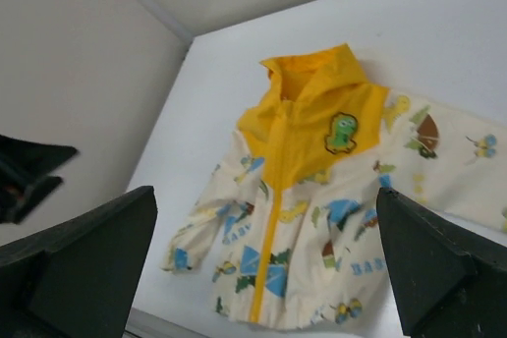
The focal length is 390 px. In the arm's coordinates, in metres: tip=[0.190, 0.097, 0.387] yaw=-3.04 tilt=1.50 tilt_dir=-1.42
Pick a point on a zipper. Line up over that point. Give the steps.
Zipper: pixel (269, 233)
Spot straight below the gripper: (475, 336)
Gap right in the picture ≈ -0.230 m
Gap up in the picture ≈ 0.149 m
Picture right, in the arm's axes = (cos(yaw), sin(yaw)) = (cos(-3.04), sin(-3.04)) = (-0.995, -0.101)
Picture up, in the arm's axes = (-sin(yaw), cos(yaw)) = (0.101, -0.995)
Move = gap right * picture right + gap up * picture up = -0.230 * (-0.995, -0.101) + 0.149 * (0.101, -0.995) = (0.244, -0.125) m
Target = tip + move = (0.190, 0.097) + (0.244, -0.125) = (0.434, -0.028) m
Distance to move = sqrt(0.244^2 + (-0.125)^2) = 0.274 m
Already lined up (within 0.02 m)? 0.274 >= 0.02, so no
